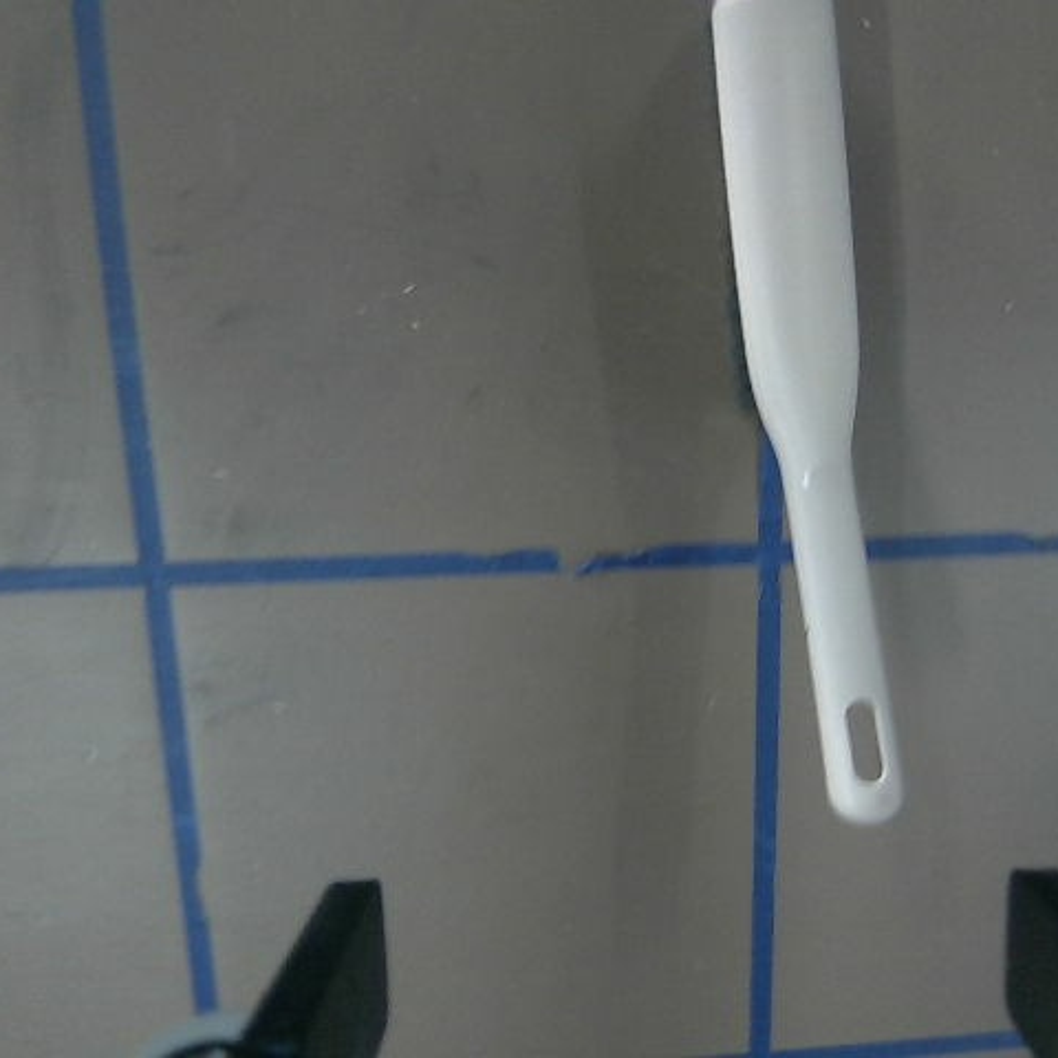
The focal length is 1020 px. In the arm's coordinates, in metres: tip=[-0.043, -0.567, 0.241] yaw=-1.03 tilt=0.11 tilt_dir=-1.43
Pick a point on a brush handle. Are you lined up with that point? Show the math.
Brush handle: pixel (854, 715)
Where the gripper would land: (587, 589)
Offset right in the picture ≈ 0.086 m
Offset up in the picture ≈ -0.035 m
Picture right, in the arm's axes = (cos(yaw), sin(yaw)) = (cos(-1.03), sin(-1.03)) = (0.515, -0.857)
Picture up, in the arm's axes = (-sin(yaw), cos(yaw)) = (0.857, 0.515)
Move = offset right × picture right + offset up × picture up = 0.086 × (0.515, -0.857) + (-0.035) × (0.857, 0.515) = (0.014, -0.092) m
Goal = tip + move = (-0.043, -0.567) + (0.014, -0.092) = (-0.029, -0.659) m
Length of the move = √(0.014² + (-0.092)²) = 0.093 m
Lined up (within 0.02 m)? 0.093 ≥ 0.02, so no
